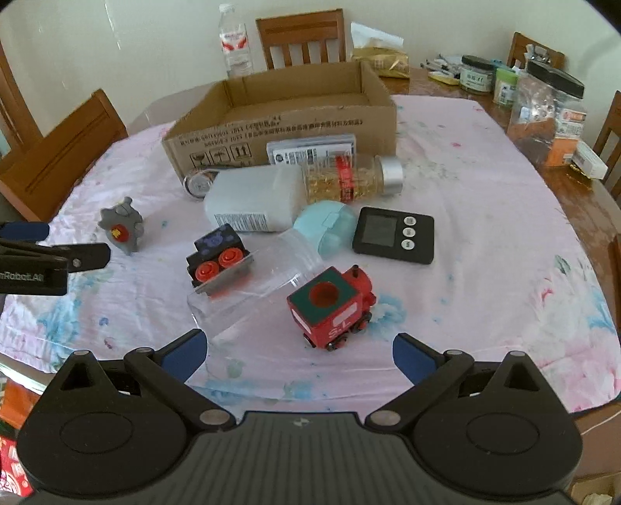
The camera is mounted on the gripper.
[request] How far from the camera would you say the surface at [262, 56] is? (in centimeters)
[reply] Approximately 108.5cm.
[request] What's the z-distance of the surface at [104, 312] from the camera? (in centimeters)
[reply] 23.6cm or so.
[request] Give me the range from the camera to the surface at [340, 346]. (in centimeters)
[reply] Approximately 18.1cm.
